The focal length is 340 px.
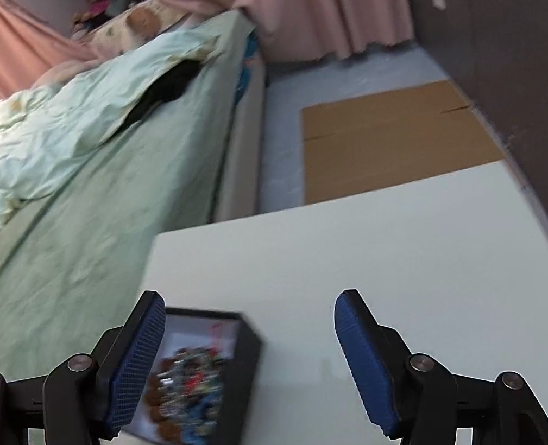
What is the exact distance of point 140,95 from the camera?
726mm

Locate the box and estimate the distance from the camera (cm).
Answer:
(238,398), 22.5 cm

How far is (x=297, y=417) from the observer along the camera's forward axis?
0.757 ft

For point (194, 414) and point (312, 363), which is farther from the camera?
point (312, 363)

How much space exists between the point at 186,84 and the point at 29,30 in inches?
58.61

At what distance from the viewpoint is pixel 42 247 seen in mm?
513

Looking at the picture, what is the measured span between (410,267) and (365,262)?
4.3 cm

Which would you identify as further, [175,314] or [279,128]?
[279,128]

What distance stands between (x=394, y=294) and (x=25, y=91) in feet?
5.270

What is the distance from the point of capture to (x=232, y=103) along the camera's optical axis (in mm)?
891

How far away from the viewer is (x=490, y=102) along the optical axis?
0.892m

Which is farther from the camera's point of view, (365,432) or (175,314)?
(175,314)

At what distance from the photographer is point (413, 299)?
0.869ft

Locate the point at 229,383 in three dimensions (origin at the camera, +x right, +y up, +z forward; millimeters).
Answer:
(-29, -113, 215)

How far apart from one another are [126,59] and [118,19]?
746mm

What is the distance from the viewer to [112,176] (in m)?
0.597

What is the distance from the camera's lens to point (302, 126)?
1308mm

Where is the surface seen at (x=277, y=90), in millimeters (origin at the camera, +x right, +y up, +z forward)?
(23, 654, 1581)
